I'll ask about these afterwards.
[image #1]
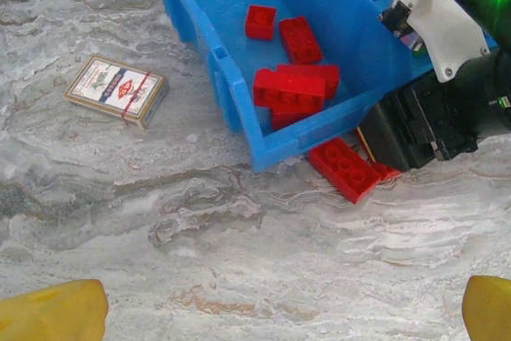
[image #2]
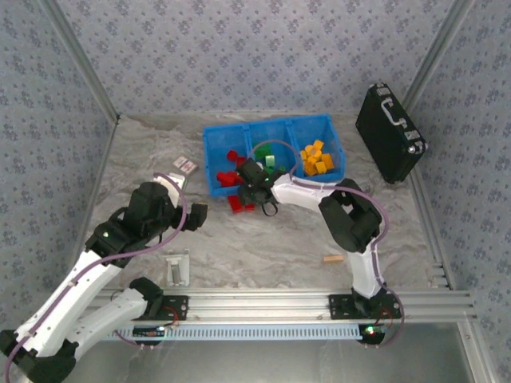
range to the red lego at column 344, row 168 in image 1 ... 33.4 centimeters
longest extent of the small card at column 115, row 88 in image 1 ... 9.1 centimeters
